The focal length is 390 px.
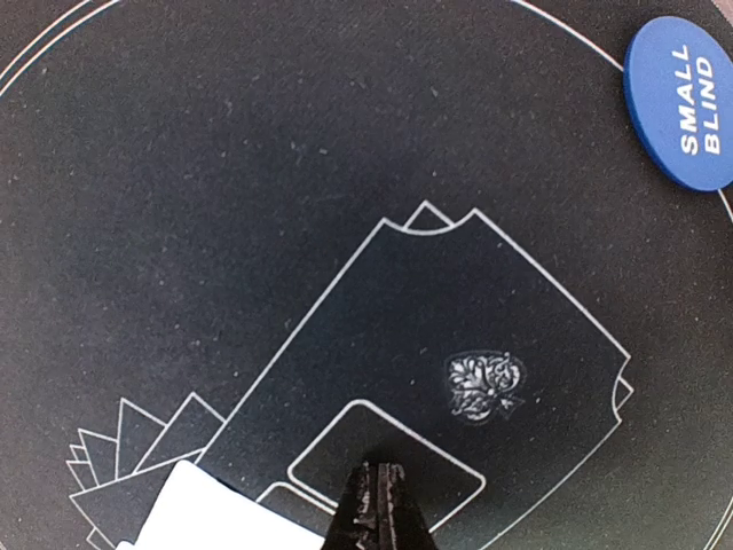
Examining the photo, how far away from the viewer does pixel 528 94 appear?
76mm

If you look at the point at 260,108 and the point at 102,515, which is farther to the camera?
the point at 102,515

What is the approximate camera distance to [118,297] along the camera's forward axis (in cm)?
8.7

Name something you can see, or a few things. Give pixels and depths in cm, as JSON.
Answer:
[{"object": "blue SMALL BLIND button", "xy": [686, 103], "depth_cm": 7.1}]

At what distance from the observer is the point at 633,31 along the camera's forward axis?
0.072 meters

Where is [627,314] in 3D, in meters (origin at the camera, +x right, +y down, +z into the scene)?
(0.064, 0.011, 0.083)

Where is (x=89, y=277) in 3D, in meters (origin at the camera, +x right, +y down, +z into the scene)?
(-0.077, 0.002, 0.087)

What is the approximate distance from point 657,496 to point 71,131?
8.50 inches

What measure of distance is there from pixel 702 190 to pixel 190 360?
0.459ft

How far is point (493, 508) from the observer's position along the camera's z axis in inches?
3.67

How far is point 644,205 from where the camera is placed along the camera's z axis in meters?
0.079

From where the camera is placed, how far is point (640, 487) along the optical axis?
0.302ft

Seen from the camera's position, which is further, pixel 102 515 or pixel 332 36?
pixel 102 515

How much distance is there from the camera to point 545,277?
0.083 meters

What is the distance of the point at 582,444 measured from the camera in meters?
0.089

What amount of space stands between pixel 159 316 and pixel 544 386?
97mm

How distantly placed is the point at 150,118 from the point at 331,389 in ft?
0.261
